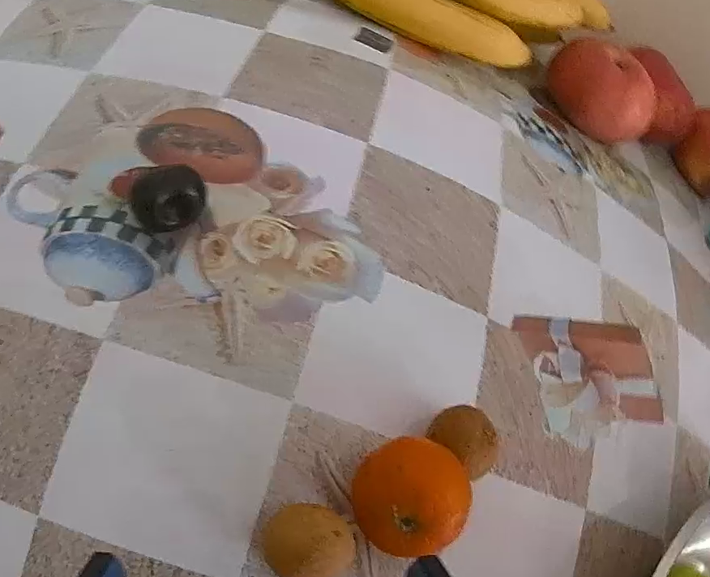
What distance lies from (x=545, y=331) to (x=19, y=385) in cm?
20.8

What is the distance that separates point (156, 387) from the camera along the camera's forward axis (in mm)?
148

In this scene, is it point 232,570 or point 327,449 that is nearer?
point 232,570

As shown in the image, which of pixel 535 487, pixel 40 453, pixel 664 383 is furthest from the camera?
pixel 664 383

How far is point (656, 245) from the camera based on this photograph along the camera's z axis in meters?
0.279

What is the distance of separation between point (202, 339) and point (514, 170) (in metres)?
0.181

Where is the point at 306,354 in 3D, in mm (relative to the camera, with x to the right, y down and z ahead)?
(-17, 23, 170)

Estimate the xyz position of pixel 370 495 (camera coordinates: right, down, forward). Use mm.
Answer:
(5, 57, 130)

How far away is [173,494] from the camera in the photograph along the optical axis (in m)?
0.135

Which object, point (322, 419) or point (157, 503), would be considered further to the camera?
point (322, 419)

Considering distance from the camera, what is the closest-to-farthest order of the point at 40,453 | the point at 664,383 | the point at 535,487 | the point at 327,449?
1. the point at 40,453
2. the point at 327,449
3. the point at 535,487
4. the point at 664,383

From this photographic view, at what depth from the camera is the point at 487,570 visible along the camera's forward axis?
0.157m

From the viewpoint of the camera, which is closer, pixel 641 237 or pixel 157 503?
pixel 157 503

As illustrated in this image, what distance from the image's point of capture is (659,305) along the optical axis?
255 mm

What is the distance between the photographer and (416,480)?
13.1 centimetres

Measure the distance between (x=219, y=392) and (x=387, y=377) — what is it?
60mm

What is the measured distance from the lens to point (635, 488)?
0.197 metres

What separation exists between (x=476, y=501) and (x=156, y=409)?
0.118 metres

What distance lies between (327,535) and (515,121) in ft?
0.809

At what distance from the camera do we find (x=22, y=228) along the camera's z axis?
15.8cm

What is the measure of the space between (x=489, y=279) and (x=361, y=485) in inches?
4.46

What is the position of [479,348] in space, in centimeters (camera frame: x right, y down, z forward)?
(5.0, 2.2, 19.5)

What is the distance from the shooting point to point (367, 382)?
0.566 ft
